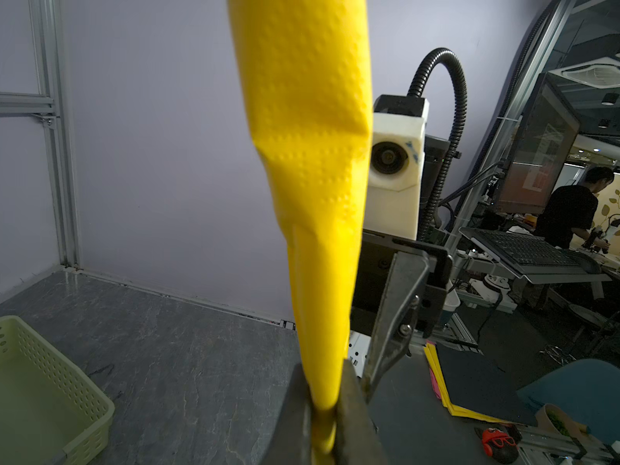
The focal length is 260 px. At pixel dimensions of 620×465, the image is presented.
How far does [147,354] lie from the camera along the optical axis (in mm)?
583

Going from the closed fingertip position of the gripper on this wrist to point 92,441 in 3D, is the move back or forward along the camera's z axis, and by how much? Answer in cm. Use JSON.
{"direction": "forward", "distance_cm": 29.8}

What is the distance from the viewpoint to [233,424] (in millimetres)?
505

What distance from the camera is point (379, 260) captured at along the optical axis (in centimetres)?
17.0

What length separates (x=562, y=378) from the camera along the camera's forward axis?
110.7 cm

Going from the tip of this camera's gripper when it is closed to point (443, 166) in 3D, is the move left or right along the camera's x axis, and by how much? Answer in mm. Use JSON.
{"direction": "right", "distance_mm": 113}

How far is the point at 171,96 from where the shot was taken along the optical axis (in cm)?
61.9

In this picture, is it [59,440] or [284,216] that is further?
[59,440]

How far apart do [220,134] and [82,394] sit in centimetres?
53.3

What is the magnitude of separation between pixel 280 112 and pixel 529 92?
0.749 m

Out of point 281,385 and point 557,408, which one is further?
point 557,408

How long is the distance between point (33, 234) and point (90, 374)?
0.404 metres

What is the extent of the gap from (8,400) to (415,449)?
0.740m

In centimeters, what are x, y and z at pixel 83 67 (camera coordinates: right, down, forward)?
(-51.7, -35.4, 60.9)

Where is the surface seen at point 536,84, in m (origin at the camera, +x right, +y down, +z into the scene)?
(0.393, -0.239, 0.436)

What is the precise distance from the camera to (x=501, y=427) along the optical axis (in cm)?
61.7

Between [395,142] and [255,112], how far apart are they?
0.100m

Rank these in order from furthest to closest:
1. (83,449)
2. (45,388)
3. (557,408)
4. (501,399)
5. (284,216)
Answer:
1. (557,408)
2. (501,399)
3. (45,388)
4. (83,449)
5. (284,216)

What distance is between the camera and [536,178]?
0.568m

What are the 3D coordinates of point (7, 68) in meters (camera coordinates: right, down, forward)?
(-0.602, -0.305, 0.535)

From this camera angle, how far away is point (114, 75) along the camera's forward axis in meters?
0.611

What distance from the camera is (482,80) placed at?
1.880 feet

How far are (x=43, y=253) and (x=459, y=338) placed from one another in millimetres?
1291

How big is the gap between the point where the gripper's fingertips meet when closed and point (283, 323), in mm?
725

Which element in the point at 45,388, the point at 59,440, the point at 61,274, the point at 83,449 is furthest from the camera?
the point at 61,274

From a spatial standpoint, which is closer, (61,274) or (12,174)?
(12,174)

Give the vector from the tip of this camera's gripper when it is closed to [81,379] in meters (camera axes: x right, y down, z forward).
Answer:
(-0.365, 0.169, 0.335)
